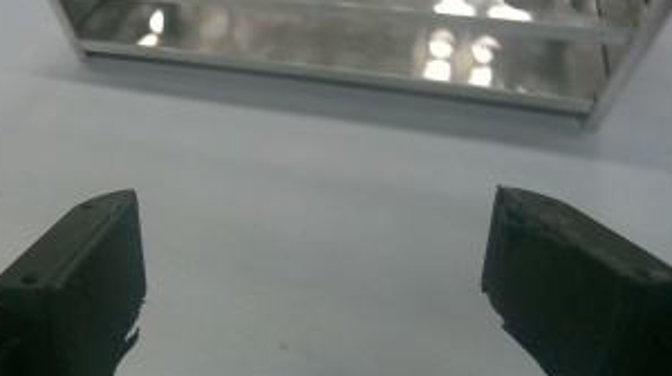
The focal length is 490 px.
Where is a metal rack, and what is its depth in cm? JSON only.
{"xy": [511, 30], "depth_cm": 17.3}
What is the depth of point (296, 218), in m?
0.181
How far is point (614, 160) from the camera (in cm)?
18.5
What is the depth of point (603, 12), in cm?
16.0
